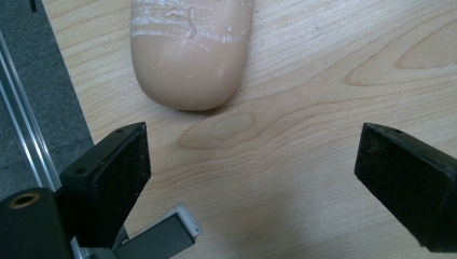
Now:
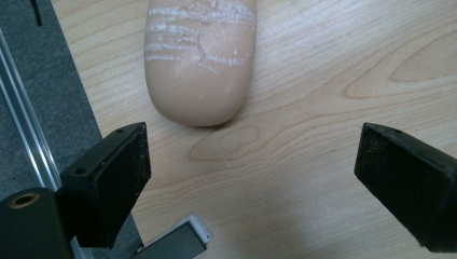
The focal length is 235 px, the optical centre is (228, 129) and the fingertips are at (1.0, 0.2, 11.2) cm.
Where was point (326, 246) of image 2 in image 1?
[321, 242]
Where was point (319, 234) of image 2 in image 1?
[315, 229]
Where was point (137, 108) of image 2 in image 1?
[124, 90]
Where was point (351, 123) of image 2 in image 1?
[354, 112]
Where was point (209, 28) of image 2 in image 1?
[201, 1]
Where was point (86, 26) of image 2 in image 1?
[69, 0]
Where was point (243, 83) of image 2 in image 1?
[237, 64]
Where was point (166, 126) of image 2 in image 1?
[155, 111]
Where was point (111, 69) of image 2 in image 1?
[96, 48]
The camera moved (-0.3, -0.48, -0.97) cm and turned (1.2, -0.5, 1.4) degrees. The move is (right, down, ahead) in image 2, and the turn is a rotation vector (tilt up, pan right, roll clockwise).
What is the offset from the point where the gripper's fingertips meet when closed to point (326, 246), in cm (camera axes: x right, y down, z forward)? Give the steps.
Match in image 1: (321, 242)
Lens distortion: small
With the camera's turn undone = (321, 242) rotated by (-1.2, 0.5, -1.4) degrees = (327, 246)
Shift in x = 327 - 326 = 1 px, too small to triangulate
Depth by eye ~ 14.2 cm
Right of the camera = (x - centre x) * depth / focal length = (326 - 228) * 14.2 / 235 = 5.9 cm
Down from the camera = (y - centre y) * depth / focal length = (246 - 129) * 14.2 / 235 = 7.1 cm
From the fingertips = (right, down, depth) - fingertips = (5.9, 7.1, 14.2) - (1.0, 0.2, 11.2) = (4.9, 6.9, 3.0) cm
Is that point where the fingertips would close? no
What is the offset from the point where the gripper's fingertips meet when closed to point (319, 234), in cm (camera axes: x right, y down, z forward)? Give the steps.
Match in image 1: (315, 229)
Lens distortion: small
With the camera's turn undone = (315, 229) rotated by (-1.2, 0.5, -1.4) degrees = (321, 233)
Shift in x = 321 - 319 = 2 px, too small to triangulate
Depth by eye ~ 14.2 cm
Right of the camera = (x - centre x) * depth / focal length = (319 - 228) * 14.2 / 235 = 5.5 cm
Down from the camera = (y - centre y) * depth / focal length = (234 - 129) * 14.2 / 235 = 6.3 cm
From the fingertips = (right, down, depth) - fingertips = (5.5, 6.3, 14.2) - (1.0, 0.2, 11.2) = (4.5, 6.1, 3.0) cm
Is that point where the fingertips would close? no
